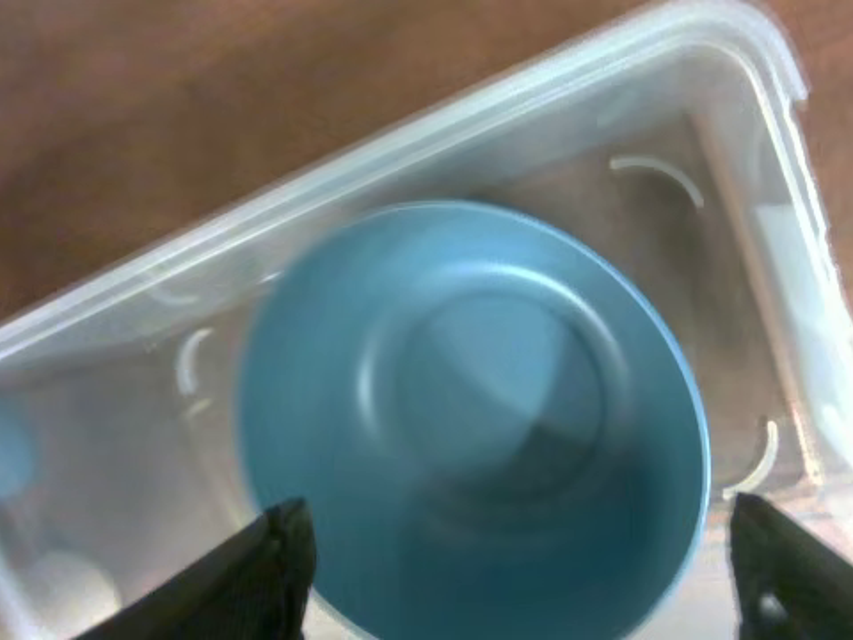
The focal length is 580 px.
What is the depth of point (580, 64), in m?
0.133
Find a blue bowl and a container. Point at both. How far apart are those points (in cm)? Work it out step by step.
Blue bowl: pixel (470, 402), depth ≈ 24.7 cm
Container: pixel (628, 139), depth ≈ 22.5 cm
Difference in the image plane ≈ 12.3 cm
Depth difference = 24.7 - 22.5 = 2.2 cm
Straight-line distance = √(difference in the image plane² + depth difference²) = √(12.3² + 2.2²) = 12.5 cm
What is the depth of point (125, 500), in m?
0.270
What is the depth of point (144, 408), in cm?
29.0
